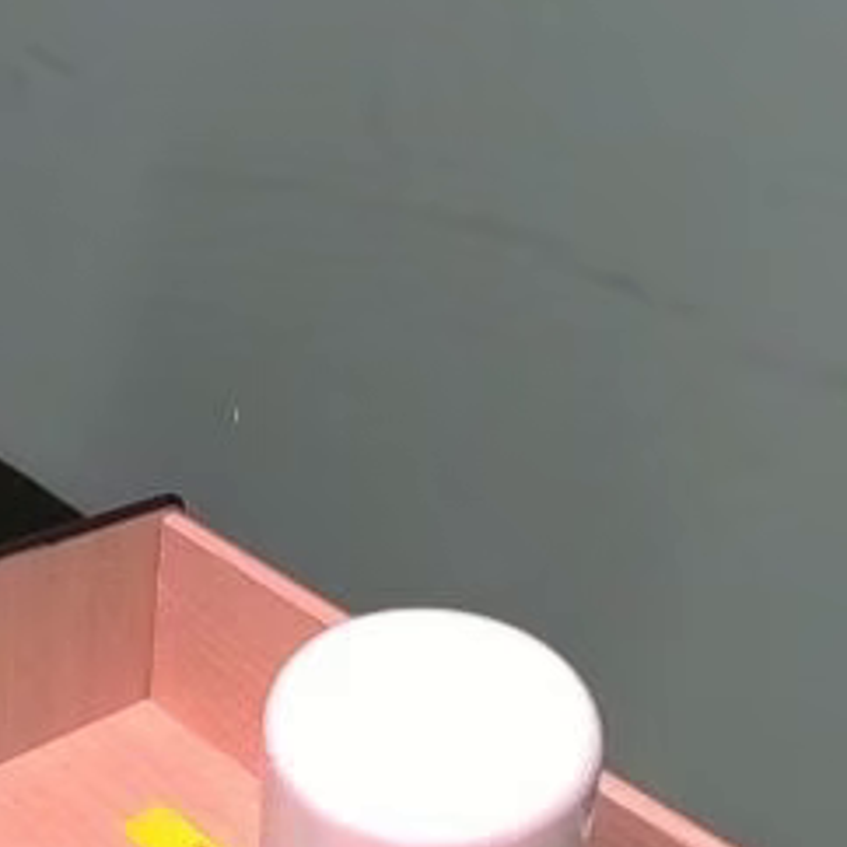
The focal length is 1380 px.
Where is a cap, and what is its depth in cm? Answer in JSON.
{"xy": [432, 736], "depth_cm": 13.1}
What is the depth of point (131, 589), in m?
0.329
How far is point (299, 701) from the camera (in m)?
0.135
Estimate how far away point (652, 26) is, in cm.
36.8
